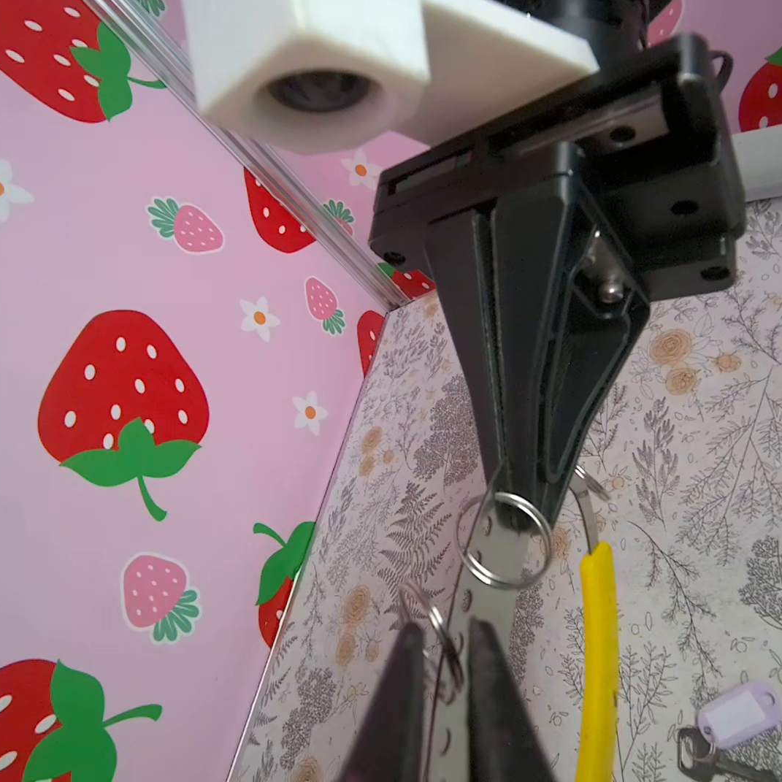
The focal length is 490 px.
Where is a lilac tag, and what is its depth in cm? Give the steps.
Pixel: (743, 713)
Edge pixels: (702, 733), (778, 695)
Size in pixels = sqrt((778 - 702)^2 + (733 - 695)^2) = 85 px
True size: about 4.9 cm
Depth = focal length * true size / size in pixels = 490 * 4.9 / 85 = 28.2 cm
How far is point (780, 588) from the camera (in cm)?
31.5
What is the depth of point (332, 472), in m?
0.744
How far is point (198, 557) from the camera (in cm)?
57.0
